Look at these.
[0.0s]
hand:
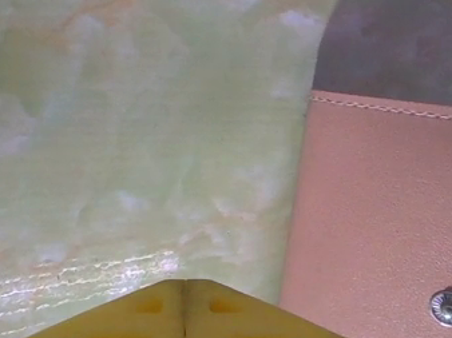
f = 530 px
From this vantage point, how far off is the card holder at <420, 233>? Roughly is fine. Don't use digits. Fifteen centimetres
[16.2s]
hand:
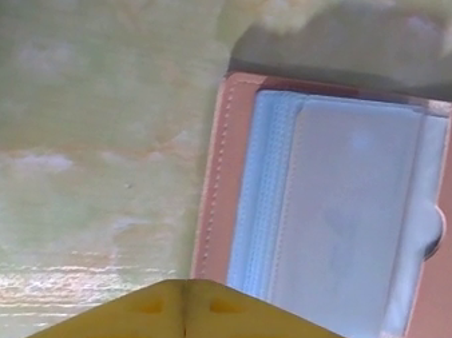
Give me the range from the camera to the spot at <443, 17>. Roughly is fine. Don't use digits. Twenty-one centimetres
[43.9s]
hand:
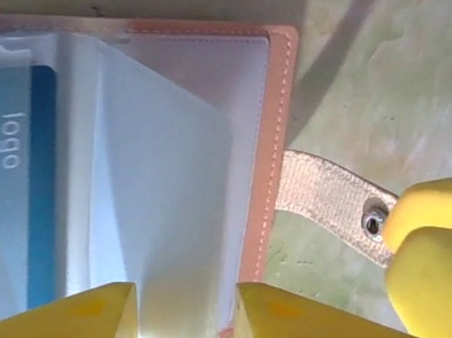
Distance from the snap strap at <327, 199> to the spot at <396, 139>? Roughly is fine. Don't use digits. Ten centimetres
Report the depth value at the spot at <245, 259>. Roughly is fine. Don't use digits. Seventeen centimetres
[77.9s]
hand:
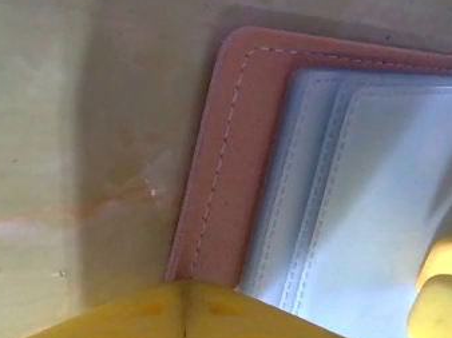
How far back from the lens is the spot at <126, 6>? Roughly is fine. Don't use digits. Seven centimetres
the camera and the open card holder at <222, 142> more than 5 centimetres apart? Yep
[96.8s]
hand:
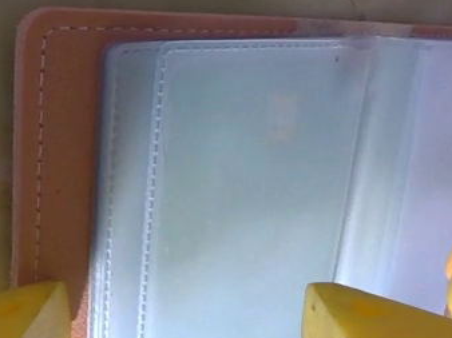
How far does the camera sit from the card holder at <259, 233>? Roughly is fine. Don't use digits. Eleven centimetres
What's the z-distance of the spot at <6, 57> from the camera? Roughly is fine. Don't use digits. Eight centimetres
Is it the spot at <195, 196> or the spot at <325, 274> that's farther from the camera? The spot at <325, 274>
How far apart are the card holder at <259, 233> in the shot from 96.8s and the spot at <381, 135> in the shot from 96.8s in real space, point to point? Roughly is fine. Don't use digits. Four centimetres
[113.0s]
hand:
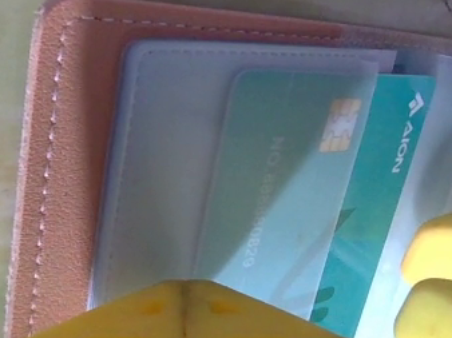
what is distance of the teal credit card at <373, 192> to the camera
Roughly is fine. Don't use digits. Twelve centimetres
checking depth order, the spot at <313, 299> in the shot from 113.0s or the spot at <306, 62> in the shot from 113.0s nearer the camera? The spot at <306, 62> in the shot from 113.0s
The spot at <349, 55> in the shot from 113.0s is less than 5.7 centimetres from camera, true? Nope
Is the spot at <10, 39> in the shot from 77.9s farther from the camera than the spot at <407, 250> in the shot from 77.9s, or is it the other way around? The spot at <407, 250> in the shot from 77.9s
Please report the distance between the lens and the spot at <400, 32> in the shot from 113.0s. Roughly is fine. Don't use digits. Twelve centimetres
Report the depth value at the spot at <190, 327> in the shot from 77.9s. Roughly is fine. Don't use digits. Eight centimetres
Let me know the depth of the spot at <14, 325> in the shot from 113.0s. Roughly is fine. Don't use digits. Nine centimetres
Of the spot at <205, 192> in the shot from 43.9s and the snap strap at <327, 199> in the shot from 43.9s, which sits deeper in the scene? The snap strap at <327, 199> in the shot from 43.9s
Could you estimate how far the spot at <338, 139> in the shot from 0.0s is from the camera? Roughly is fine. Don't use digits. Sixteen centimetres
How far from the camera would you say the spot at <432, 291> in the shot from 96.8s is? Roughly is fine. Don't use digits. Eighteen centimetres
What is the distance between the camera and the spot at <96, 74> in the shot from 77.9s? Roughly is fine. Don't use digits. Seven centimetres
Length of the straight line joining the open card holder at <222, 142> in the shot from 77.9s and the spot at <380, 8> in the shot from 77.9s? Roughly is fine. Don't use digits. Four centimetres
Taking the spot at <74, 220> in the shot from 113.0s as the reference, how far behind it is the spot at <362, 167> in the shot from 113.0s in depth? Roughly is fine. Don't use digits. Four centimetres
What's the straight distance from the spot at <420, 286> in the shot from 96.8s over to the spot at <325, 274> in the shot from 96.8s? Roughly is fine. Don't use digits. Five centimetres
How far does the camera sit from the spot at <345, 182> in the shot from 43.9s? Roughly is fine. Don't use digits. Seventeen centimetres
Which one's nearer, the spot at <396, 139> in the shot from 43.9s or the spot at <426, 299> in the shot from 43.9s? The spot at <426, 299> in the shot from 43.9s
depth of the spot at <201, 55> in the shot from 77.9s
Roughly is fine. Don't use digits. Eight centimetres
